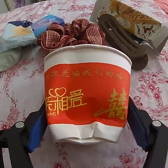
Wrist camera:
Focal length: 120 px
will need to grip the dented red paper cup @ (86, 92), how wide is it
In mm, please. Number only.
70
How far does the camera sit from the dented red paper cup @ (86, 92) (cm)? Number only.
9.3
